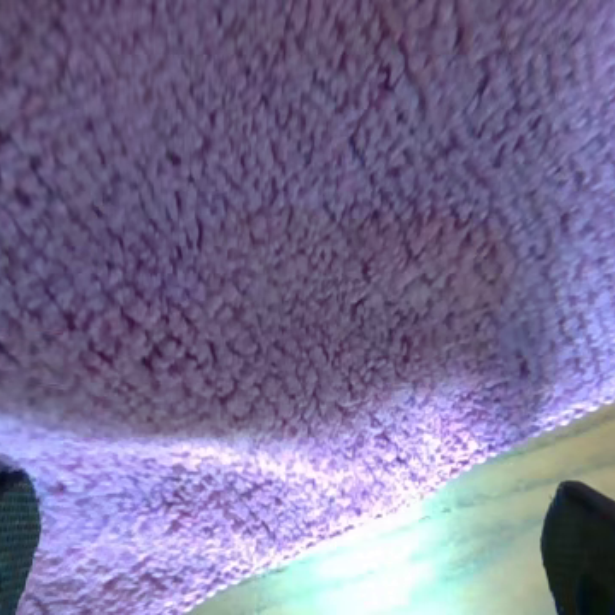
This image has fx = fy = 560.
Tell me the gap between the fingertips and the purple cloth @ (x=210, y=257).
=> About 1.8 inches.
